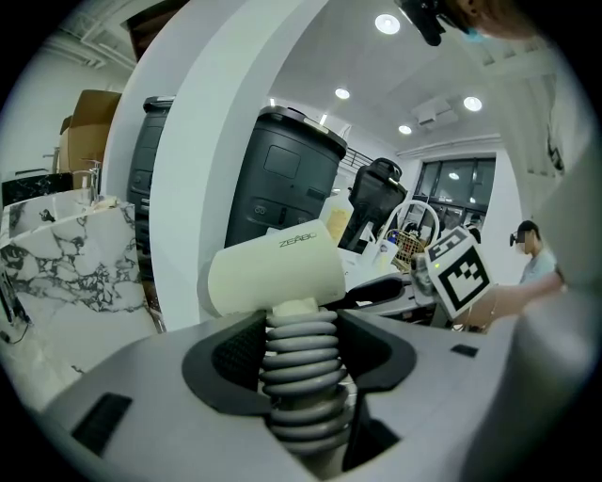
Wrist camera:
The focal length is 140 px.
> Estimate depth: point x=398, y=128. (in mm)
~3937 millimeters
> What's the depth to the cream plastic hair dryer, in mm?
~100 millimeters
> Range to point x=291, y=273, in mm?
~100 millimeters
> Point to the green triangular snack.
Not in this picture
